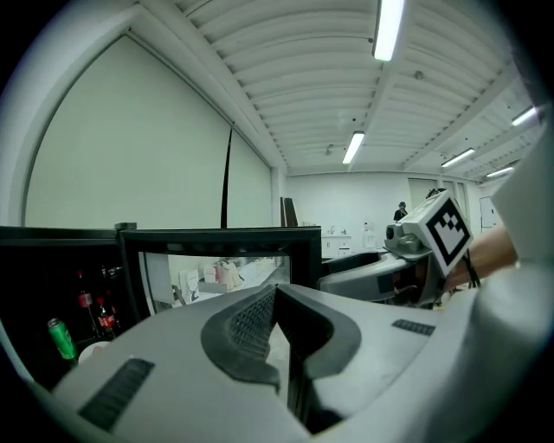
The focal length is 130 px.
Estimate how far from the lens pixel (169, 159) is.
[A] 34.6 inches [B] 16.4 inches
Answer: [A] 34.6 inches
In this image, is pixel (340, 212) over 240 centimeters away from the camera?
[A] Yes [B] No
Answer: [A] Yes
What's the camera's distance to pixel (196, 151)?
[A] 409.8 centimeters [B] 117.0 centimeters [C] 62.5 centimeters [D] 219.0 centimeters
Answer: [B] 117.0 centimeters
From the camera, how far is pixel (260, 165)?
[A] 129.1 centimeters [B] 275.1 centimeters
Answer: [B] 275.1 centimeters
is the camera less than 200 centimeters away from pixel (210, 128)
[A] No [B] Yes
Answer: [B] Yes
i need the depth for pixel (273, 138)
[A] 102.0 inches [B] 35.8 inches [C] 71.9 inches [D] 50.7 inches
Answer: [A] 102.0 inches
